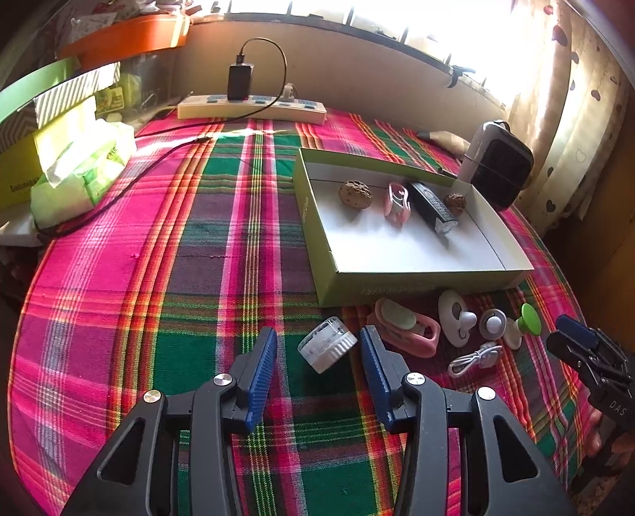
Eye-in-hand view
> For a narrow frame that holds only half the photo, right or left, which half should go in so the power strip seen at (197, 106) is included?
left
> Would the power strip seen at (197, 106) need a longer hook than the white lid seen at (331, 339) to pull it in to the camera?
yes
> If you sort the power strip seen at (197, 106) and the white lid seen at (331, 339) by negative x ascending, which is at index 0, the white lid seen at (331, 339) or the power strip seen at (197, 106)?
the white lid
